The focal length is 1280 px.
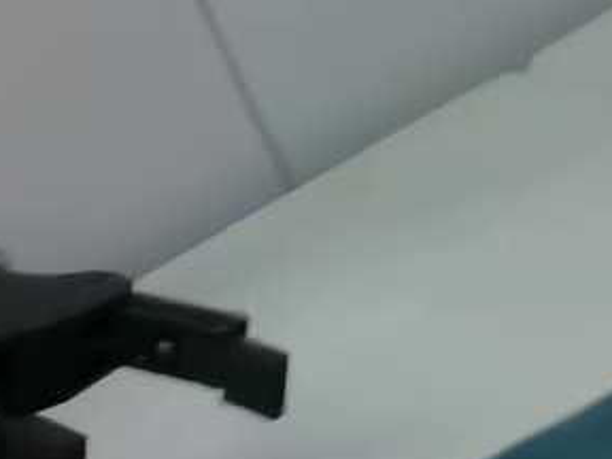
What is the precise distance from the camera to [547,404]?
48.0 cm

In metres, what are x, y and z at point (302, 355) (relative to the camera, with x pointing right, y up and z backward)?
(-0.002, -0.060, -0.610)

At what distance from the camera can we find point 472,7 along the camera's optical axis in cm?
88.5

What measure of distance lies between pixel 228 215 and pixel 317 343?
0.864 feet

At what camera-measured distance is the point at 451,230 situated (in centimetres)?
66.2

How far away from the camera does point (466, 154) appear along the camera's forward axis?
29.51 inches

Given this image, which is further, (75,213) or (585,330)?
(75,213)

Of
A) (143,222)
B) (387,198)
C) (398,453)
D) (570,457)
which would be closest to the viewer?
(570,457)

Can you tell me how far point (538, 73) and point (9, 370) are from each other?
0.545 meters

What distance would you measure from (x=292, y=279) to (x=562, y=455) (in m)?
0.291

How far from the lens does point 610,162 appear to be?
0.651 m

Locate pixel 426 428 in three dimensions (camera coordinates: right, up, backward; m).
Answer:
(0.047, -0.078, -0.504)

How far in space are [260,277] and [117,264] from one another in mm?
152

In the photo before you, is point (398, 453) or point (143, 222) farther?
point (143, 222)

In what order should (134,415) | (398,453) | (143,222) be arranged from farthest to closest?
(143,222)
(134,415)
(398,453)

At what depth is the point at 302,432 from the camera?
546mm

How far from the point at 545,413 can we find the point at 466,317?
0.102 metres

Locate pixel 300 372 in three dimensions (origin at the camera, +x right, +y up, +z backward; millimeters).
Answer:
(-2, -66, -595)

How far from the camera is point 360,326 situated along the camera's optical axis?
24.07 inches

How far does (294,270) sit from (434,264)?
4.04 inches

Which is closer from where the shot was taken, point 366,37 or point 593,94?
point 593,94

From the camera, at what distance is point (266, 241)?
769 mm

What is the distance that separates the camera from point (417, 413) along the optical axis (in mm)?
516
